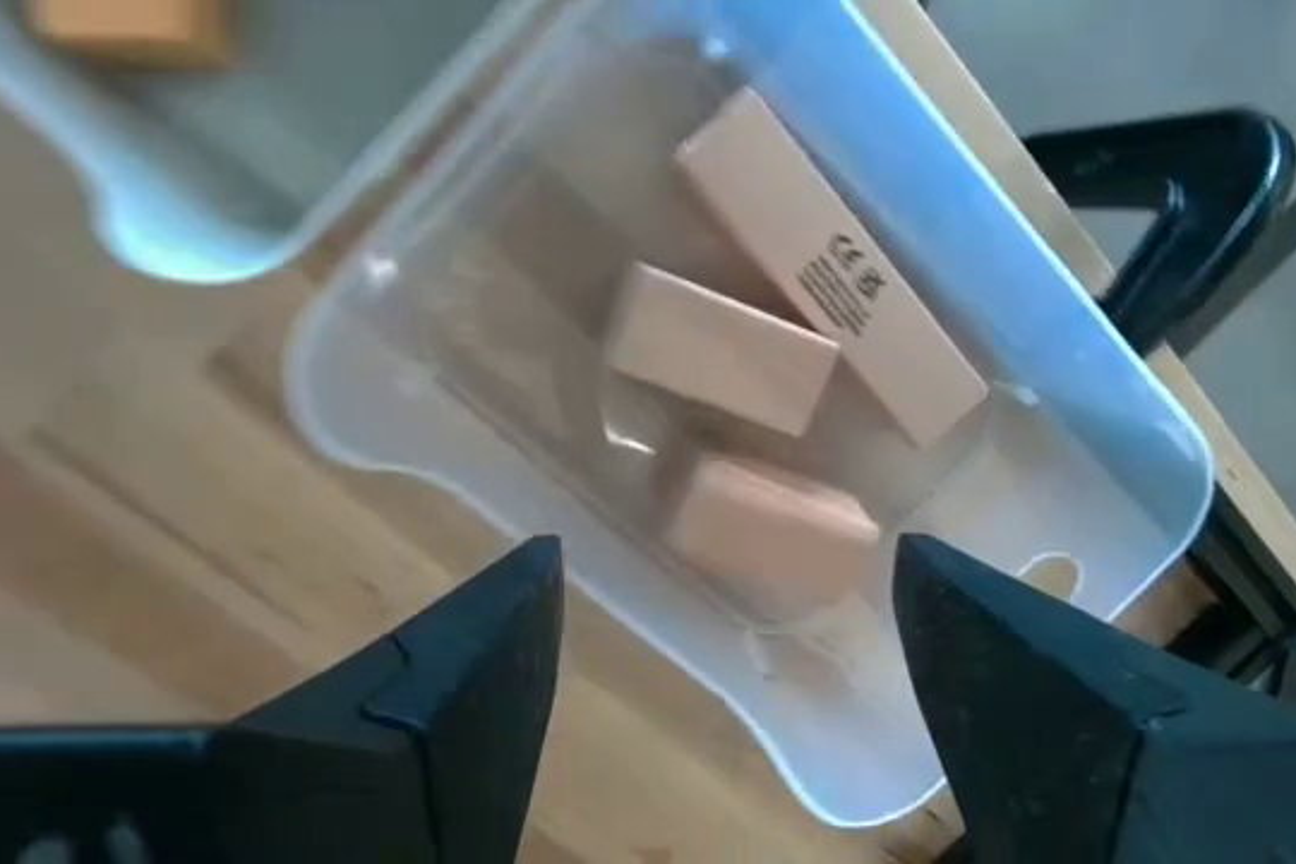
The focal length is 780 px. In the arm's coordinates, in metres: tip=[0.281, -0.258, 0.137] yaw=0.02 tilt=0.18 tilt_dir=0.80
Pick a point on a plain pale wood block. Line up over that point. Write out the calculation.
Plain pale wood block: at (692, 344)
Where the gripper would land: (634, 387)
Offset right in the picture ≈ 0.012 m
Offset up in the picture ≈ 0.018 m
Picture right, in the arm's axes = (cos(yaw), sin(yaw)) = (cos(0.02), sin(0.02)) = (1.000, 0.020)
Picture up, in the arm's axes = (-sin(yaw), cos(yaw)) = (-0.020, 1.000)
Move = offset right * picture right + offset up * picture up = 0.012 * (1.000, 0.020) + 0.018 * (-0.020, 1.000) = (0.012, 0.018) m
Target = tip + move = (0.281, -0.258) + (0.012, 0.018) = (0.293, -0.240) m
Distance to move = sqrt(0.012^2 + 0.018^2) = 0.022 m
Lined up before the move (within 0.02 m)? 0.022 >= 0.02, so no
